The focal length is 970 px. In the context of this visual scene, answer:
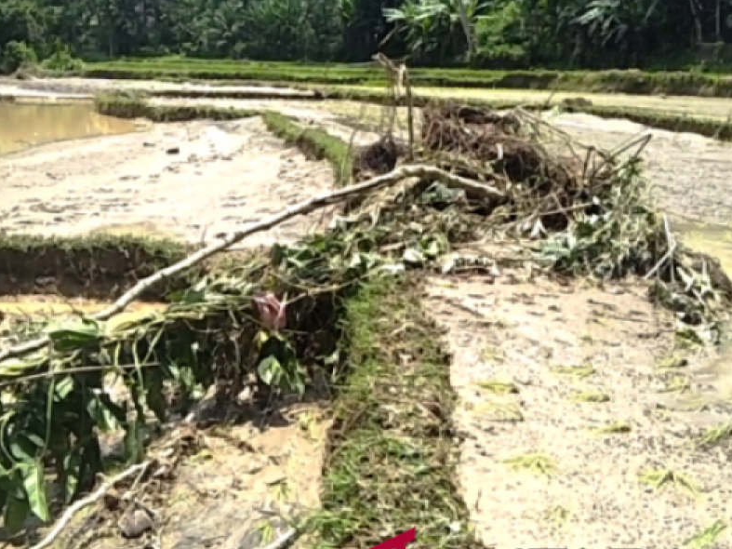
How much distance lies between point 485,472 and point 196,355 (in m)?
1.71

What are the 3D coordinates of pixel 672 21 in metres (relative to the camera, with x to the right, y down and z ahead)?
(9.03, -7.46, 28.77)

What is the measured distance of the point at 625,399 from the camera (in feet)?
15.2

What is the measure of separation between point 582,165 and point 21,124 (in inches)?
774

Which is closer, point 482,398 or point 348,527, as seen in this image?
point 348,527

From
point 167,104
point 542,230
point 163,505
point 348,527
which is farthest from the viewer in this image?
point 167,104

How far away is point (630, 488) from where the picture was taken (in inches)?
145

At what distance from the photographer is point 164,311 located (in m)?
4.71

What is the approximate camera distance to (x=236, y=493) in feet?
13.5

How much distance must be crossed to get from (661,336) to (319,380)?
2.00m

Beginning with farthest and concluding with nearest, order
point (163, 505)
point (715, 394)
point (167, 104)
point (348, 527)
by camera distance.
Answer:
point (167, 104)
point (715, 394)
point (163, 505)
point (348, 527)

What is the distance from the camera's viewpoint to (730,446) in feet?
13.4

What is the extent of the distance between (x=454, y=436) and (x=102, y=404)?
4.87 feet

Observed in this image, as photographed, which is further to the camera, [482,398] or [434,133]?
[434,133]

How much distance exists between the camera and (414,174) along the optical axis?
7056 mm

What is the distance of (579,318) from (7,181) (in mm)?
10242

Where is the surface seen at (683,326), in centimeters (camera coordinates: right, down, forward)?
(187, 30, 573)

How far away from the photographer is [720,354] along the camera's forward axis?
17.8 feet

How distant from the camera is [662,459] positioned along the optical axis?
3.94m

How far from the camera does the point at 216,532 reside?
148 inches

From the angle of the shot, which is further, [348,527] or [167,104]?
[167,104]

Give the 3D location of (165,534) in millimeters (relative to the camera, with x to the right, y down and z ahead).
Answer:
(-797, 1031, 3808)

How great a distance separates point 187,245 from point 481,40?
1051 inches
